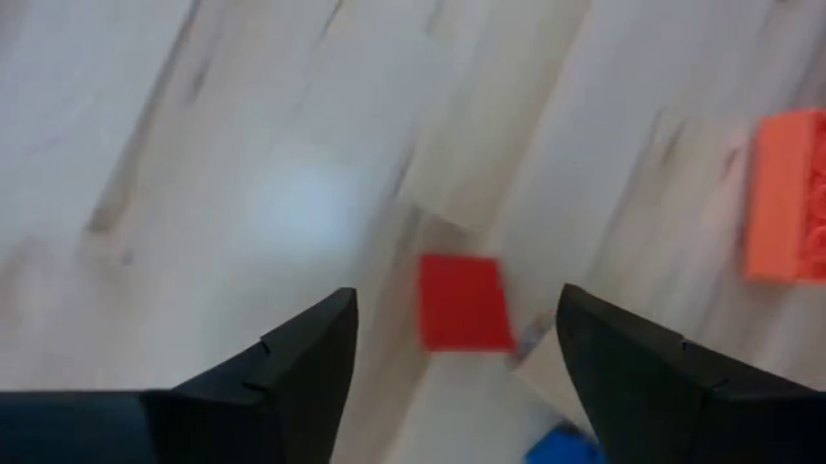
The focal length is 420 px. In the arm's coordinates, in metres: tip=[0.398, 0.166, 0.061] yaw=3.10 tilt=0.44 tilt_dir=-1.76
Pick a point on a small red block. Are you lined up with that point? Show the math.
Small red block: at (461, 303)
Spot straight below the gripper: (437, 299)
Error right in the picture ≈ 0.009 m
Error up in the picture ≈ -0.002 m
Picture right, in the arm's axes = (cos(yaw), sin(yaw)) = (cos(3.10), sin(3.10)) = (-0.999, 0.042)
Picture up, in the arm's axes = (-sin(yaw), cos(yaw)) = (-0.042, -0.999)
Move = error right × picture right + error up × picture up = 0.009 × (-0.999, 0.042) + (-0.002) × (-0.042, -0.999) = (-0.009, 0.002) m
Goal = tip + move = (0.398, 0.166) + (-0.009, 0.002) = (0.389, 0.168) m
Distance to move = √((-0.009)² + 0.002²) = 0.009 m
Lined up (within 0.02 m)? 0.009 < 0.02, so yes
